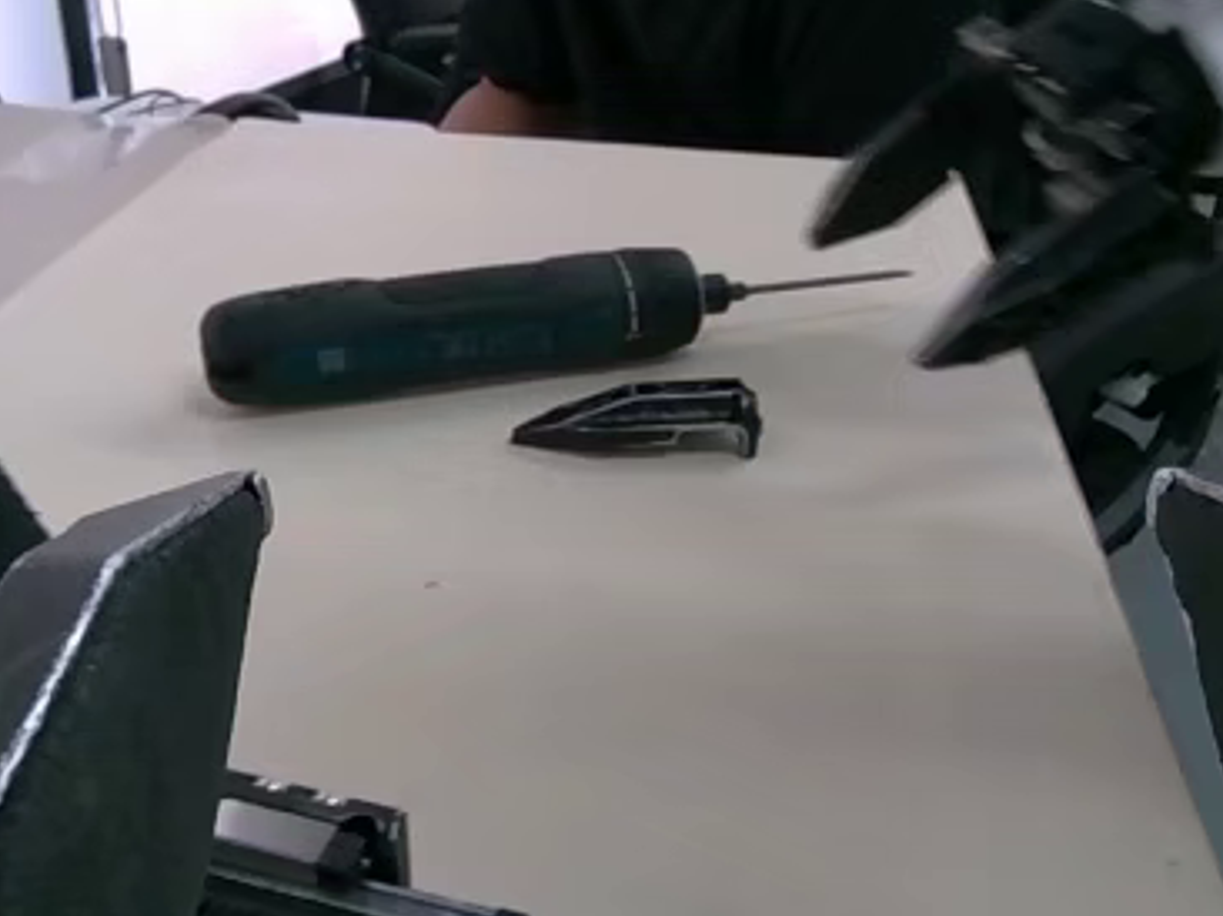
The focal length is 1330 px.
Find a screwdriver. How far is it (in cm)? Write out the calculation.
Pixel: (325, 339)
Endpoints: (549, 260), (561, 373)
Size in pixels = sqrt((561 - 549)^2 + (373 - 260)^2) = 114 px
Physical size: about 4.0 cm
Distance from the camera = focal length * physical size / size in pixels = 1330 * 4.0 / 114 = 46.7 cm
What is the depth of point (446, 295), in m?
0.446
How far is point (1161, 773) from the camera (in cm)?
29.7
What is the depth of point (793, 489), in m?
0.399
